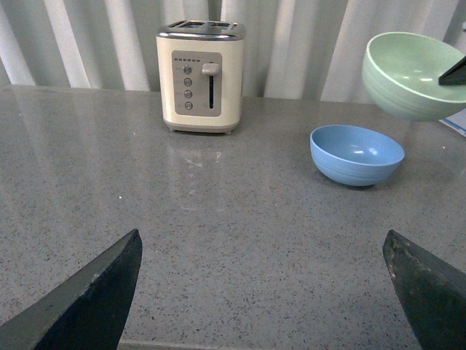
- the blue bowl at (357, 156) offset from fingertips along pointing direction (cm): 35.3
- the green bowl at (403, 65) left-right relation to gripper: right
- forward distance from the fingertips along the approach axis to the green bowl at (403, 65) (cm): 35.8
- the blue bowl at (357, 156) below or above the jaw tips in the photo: above
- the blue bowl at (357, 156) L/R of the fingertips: right
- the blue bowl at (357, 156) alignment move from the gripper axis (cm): 19.6 right and 13.6 down
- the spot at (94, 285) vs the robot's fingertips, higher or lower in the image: lower
